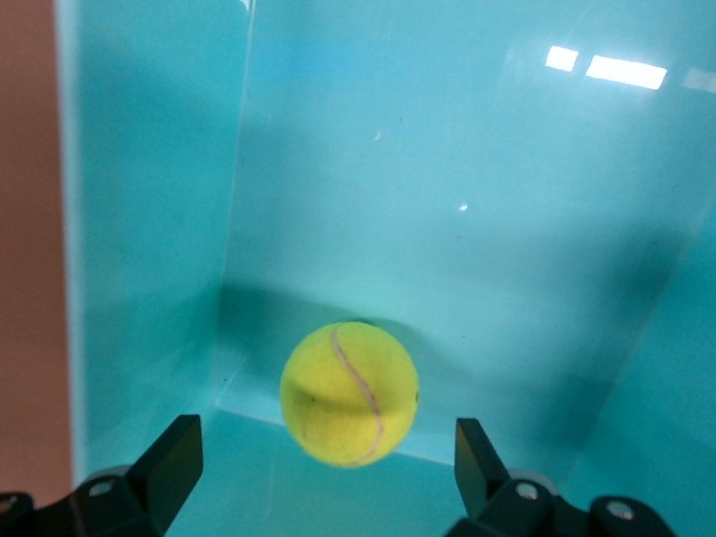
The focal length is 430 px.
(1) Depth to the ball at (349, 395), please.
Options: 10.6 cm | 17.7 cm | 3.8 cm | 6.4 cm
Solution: 17.7 cm
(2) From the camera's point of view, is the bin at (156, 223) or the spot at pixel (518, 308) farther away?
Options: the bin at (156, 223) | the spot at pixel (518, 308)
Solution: the spot at pixel (518, 308)
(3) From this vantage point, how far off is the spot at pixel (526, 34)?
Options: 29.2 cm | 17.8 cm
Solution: 17.8 cm
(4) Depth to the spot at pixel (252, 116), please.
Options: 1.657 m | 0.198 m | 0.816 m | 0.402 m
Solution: 0.198 m
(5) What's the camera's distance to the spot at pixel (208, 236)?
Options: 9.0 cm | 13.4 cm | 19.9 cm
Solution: 19.9 cm
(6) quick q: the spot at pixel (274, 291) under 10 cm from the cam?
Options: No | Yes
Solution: No
